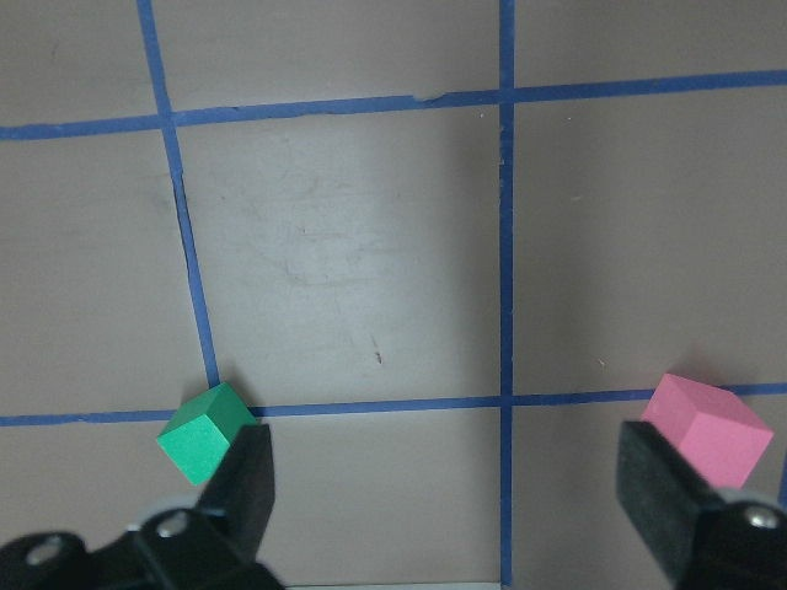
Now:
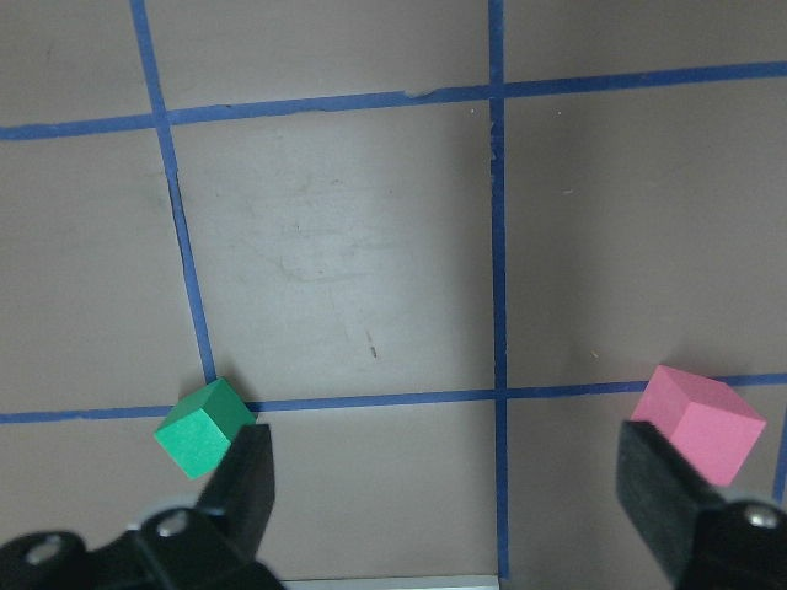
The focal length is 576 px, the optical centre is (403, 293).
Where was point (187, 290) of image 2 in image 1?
[191, 293]
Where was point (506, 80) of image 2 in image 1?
[516, 85]
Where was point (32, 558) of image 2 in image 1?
on the gripper
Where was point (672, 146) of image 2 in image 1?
[682, 154]
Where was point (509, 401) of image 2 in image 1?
[514, 408]
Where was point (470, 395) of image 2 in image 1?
[475, 401]
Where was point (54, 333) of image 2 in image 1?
[56, 335]
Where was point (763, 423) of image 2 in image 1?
[770, 434]
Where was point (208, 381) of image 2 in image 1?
[211, 385]
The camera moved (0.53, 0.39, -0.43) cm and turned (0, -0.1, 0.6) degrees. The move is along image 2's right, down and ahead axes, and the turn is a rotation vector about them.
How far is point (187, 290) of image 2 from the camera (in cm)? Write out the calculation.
In image 1: (191, 293)
Lens distortion: small
Without the rotation = (191, 293) rotated by (0, 0.1, -0.6) degrees = (192, 295)
Shift in x = 192 - 187 = 5 px, too small to triangulate
Depth by eye ≈ 46.1 cm
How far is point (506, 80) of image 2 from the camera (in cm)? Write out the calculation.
In image 1: (516, 85)
Lens distortion: small
Without the rotation = (516, 85) rotated by (0, 0.1, -0.6) degrees = (515, 84)
Shift in x = 515 - 506 = 9 px, too small to triangulate
Depth by eye ≈ 40.2 cm
